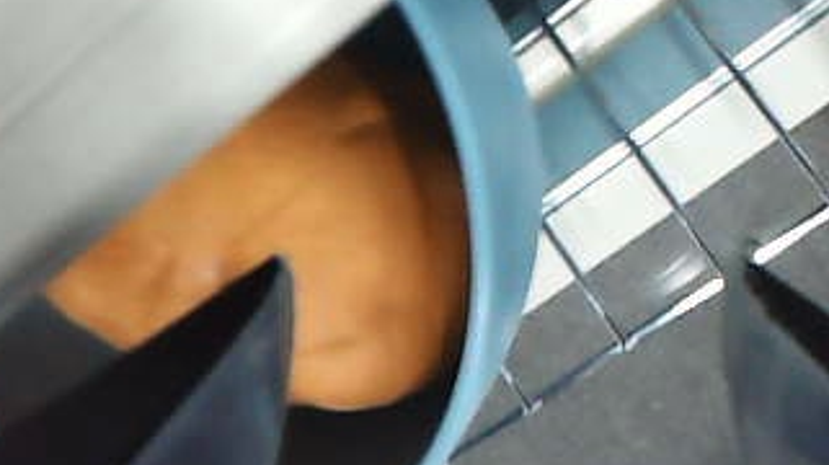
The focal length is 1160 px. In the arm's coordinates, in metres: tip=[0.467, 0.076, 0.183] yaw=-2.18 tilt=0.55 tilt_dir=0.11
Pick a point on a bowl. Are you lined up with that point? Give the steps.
Bowl: at (494, 197)
Where the gripper would land: (752, 198)
Error right in the image ≈ -0.010 m
Error up in the image ≈ 0.008 m
Image right, in the arm's axes = (cos(yaw), sin(yaw)) = (cos(-2.18), sin(-2.18)) = (-0.572, -0.820)
Image up, in the arm's axes = (-sin(yaw), cos(yaw)) = (0.820, -0.572)
Move = error right × image right + error up × image up = -0.010 × (-0.572, -0.820) + 0.008 × (0.820, -0.572) = (0.012, 0.004) m
Goal = tip + move = (0.467, 0.076) + (0.012, 0.004) = (0.479, 0.080) m
Length of the move = √(0.012² + 0.004²) = 0.013 m
Lined up (within 0.02 m)? 0.013 < 0.02, so yes
